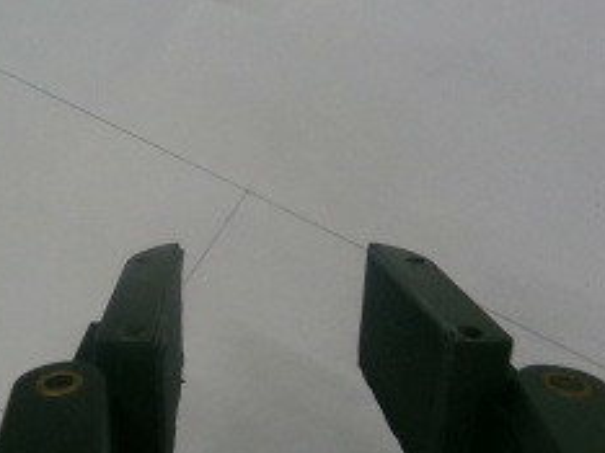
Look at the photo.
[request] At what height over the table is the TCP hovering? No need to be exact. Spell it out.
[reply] forty-four millimetres
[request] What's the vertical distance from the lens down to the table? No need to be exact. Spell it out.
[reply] one hundred fifty millimetres
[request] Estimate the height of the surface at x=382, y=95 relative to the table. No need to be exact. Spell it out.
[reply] zero millimetres
